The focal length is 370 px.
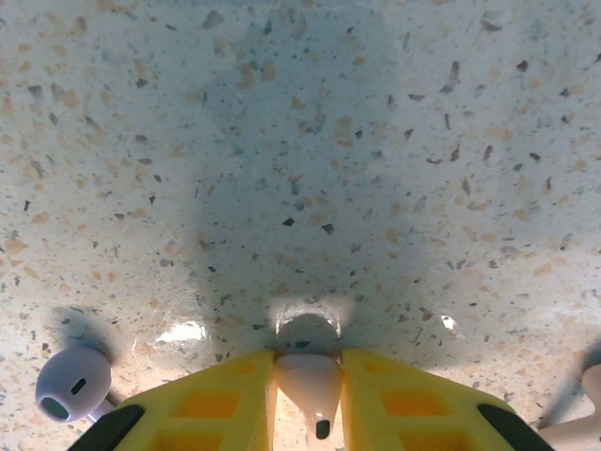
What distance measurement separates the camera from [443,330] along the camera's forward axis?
88mm

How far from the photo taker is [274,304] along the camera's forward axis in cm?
8.6

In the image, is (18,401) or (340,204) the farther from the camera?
(18,401)

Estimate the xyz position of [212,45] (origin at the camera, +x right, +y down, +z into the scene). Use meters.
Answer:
(-0.016, -0.033, 0.066)

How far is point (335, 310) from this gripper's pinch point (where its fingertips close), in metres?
0.018

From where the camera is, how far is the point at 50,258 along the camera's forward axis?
0.083 m

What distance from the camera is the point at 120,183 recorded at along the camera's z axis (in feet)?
0.250

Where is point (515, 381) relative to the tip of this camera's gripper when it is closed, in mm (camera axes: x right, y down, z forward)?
(54, 5, 1)

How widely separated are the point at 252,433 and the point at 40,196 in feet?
0.213

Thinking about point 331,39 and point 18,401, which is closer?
point 331,39

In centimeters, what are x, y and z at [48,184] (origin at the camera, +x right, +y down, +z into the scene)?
(-5.3, -0.9, 7.6)

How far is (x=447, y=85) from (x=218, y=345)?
77 millimetres

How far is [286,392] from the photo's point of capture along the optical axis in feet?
0.291

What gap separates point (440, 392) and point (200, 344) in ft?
0.184

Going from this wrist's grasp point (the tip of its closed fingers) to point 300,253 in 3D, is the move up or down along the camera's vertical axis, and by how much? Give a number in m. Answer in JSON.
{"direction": "up", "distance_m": 0.029}

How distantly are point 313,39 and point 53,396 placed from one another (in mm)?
90

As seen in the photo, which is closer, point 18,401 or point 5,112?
point 5,112

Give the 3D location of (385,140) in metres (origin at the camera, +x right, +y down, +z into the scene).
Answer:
(0.016, -0.017, 0.072)

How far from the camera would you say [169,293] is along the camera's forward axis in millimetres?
86

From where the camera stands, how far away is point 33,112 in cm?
7.1

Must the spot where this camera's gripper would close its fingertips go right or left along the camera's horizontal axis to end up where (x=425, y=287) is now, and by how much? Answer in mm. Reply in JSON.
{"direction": "right", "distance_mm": 27}

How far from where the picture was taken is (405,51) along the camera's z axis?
0.066m

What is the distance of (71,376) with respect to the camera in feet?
0.270

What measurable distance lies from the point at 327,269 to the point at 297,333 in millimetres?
19

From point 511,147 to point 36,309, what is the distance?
11.3 cm
